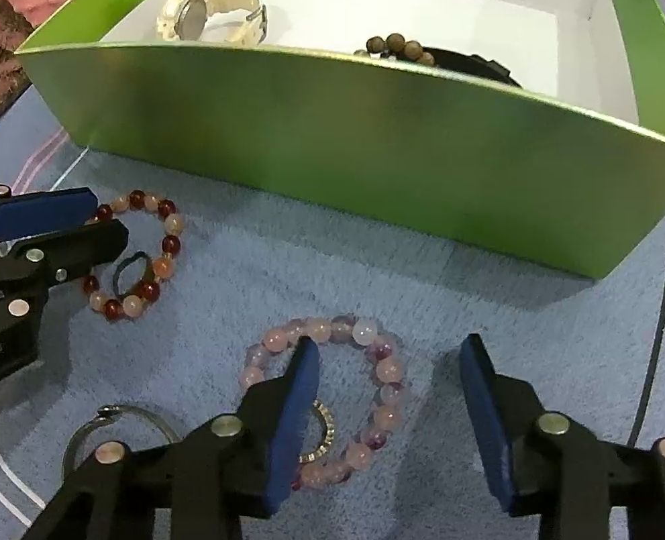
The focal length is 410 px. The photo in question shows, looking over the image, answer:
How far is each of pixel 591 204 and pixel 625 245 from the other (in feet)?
0.078

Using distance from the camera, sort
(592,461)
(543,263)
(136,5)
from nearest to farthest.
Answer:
(592,461), (543,263), (136,5)

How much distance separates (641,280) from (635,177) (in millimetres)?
69

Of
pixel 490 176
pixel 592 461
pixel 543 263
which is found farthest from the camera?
pixel 543 263

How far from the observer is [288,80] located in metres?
0.102

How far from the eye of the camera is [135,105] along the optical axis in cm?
14.0

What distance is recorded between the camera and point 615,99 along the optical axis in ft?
0.464

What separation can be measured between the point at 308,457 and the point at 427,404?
41 millimetres

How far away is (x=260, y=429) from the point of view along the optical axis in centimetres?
8.2

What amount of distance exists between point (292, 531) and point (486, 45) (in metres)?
0.243

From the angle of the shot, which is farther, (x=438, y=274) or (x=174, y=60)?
(x=438, y=274)

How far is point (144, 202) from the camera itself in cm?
17.0

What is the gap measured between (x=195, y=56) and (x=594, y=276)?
15.3 cm

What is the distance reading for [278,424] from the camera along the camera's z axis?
83 mm

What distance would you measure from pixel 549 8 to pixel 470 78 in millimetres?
207

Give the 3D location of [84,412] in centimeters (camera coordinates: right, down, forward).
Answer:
(-9.9, 5.6, 13.4)

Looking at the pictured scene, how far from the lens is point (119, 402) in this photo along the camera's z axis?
5.31 inches

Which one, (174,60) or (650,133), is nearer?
(650,133)

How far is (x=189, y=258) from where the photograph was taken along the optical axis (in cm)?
15.7

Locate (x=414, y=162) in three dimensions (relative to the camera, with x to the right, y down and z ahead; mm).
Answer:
(23, -31, 114)

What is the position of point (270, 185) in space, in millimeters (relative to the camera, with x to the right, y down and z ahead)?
(-25, -32, 158)

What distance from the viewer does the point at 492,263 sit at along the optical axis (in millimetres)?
140
